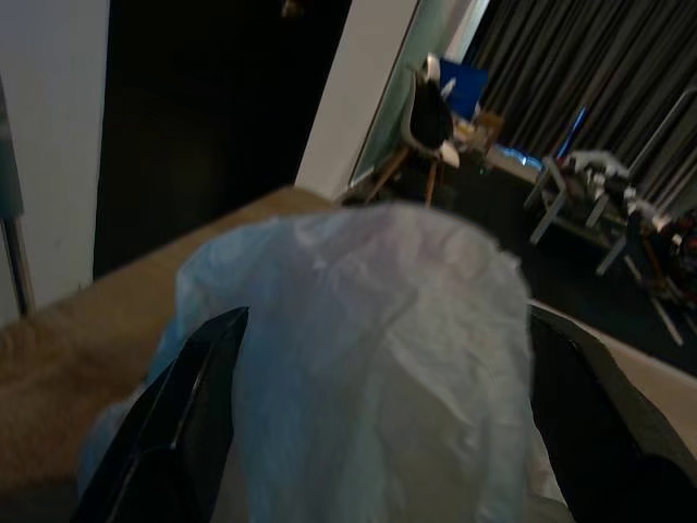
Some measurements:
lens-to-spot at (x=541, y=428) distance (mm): 78
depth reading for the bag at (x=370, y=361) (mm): 79
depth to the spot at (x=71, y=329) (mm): 240
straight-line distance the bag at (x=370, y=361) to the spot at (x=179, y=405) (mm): 33
